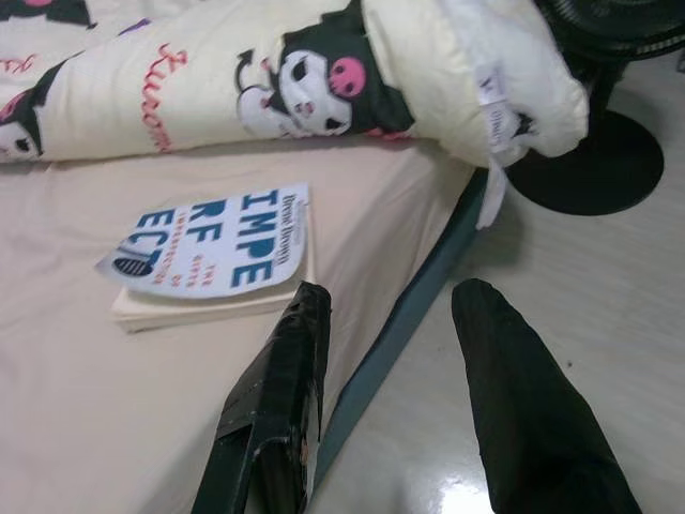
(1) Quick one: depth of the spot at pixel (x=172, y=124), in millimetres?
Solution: I'd say 552 millimetres.
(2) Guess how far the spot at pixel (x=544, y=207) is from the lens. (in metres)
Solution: 0.990 metres from the camera.
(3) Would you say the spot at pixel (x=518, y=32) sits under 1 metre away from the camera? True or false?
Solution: true
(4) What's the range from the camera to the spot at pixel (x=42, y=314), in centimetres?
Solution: Estimated at 49.8 centimetres.
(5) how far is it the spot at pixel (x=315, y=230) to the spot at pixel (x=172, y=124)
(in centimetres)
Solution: approx 23.9 centimetres
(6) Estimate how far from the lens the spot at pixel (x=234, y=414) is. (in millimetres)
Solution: Around 68 millimetres.
